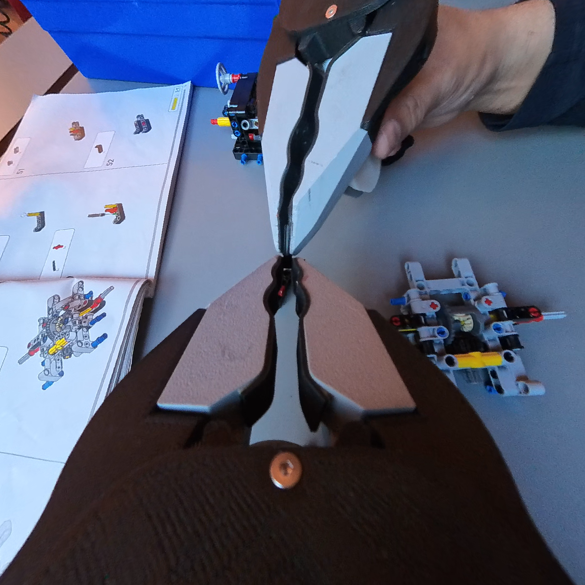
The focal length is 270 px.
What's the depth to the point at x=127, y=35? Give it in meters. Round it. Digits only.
0.27
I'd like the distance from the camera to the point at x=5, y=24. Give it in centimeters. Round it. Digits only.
182
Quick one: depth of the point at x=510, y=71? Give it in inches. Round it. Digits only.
7
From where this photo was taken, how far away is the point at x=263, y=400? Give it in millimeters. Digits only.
74
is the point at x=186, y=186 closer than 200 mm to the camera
Nope
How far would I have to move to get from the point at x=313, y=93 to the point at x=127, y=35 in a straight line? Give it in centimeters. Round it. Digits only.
28
